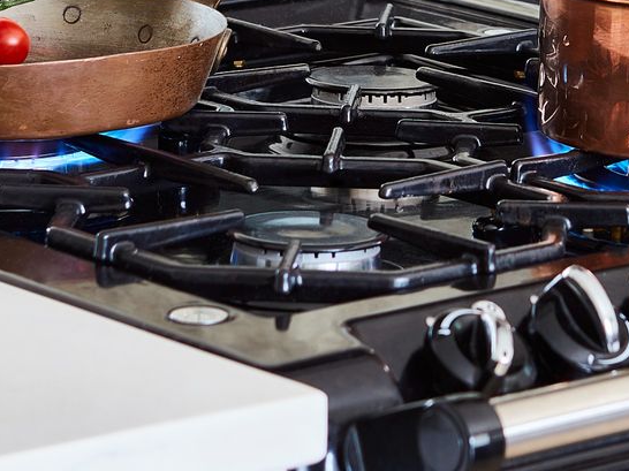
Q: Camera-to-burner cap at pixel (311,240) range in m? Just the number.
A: 1.34
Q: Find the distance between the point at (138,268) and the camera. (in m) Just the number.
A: 1.30
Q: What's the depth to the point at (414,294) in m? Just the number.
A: 1.27
